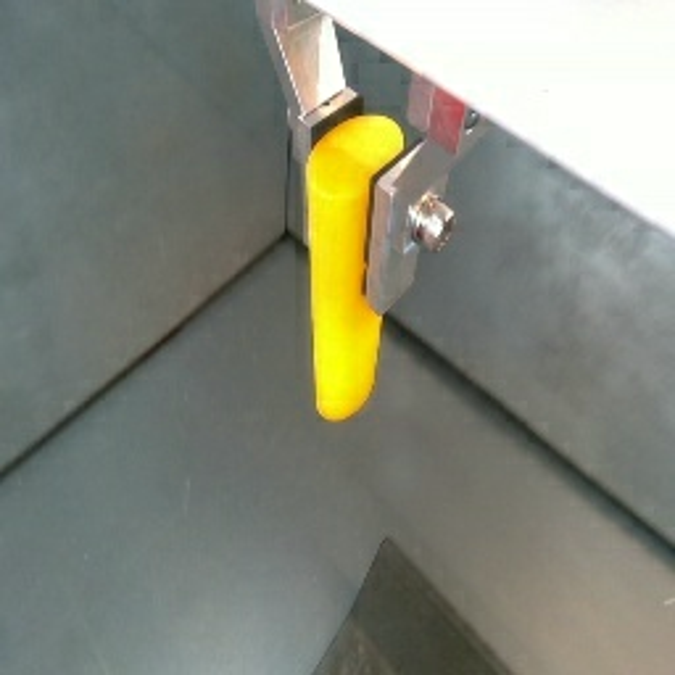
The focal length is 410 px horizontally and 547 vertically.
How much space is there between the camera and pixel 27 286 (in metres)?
0.274

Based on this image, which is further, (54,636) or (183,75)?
(183,75)

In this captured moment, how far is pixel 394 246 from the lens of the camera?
117mm

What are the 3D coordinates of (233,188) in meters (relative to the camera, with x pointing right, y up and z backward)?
(-0.083, 0.098, -0.355)

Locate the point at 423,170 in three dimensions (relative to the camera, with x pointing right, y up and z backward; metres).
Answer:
(0.025, 0.034, -0.108)

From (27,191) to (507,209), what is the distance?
0.327 meters

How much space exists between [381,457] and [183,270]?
0.191m

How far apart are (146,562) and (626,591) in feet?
0.919

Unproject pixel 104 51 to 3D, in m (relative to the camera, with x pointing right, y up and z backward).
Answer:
(-0.164, 0.158, -0.298)

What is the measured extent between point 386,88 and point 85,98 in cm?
22.1

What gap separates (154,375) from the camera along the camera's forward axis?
0.312m

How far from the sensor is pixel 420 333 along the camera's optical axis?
31.5 centimetres

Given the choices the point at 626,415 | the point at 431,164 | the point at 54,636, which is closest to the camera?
the point at 431,164

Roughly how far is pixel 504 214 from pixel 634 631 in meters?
0.202

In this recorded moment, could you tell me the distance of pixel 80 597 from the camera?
0.770 feet

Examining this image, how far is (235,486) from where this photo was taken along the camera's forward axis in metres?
0.268

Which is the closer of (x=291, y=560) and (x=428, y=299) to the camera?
(x=291, y=560)

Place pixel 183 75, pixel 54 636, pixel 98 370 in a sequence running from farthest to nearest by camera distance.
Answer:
1. pixel 183 75
2. pixel 98 370
3. pixel 54 636

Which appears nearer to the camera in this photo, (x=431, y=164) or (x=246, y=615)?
(x=431, y=164)

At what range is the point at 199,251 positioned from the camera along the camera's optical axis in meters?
0.339

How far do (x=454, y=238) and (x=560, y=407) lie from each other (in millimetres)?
113

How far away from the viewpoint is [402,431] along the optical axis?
289 millimetres

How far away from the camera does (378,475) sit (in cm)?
27.2
